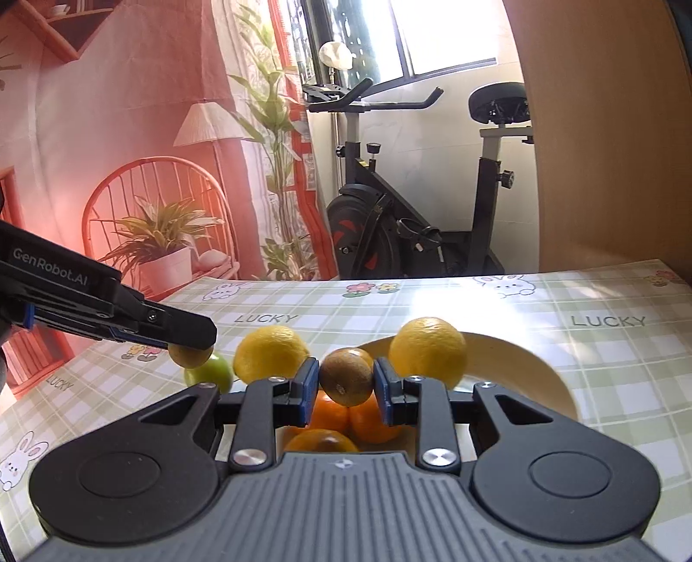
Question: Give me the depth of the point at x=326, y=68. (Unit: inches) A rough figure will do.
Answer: 59 in

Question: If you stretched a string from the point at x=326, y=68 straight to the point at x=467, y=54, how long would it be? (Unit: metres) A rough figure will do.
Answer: 0.79 m

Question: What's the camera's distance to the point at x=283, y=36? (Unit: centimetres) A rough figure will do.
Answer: 97 cm

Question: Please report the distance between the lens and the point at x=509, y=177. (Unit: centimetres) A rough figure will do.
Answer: 81 cm

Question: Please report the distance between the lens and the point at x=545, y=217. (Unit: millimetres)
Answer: 488 mm

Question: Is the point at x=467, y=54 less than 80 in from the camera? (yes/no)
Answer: Yes

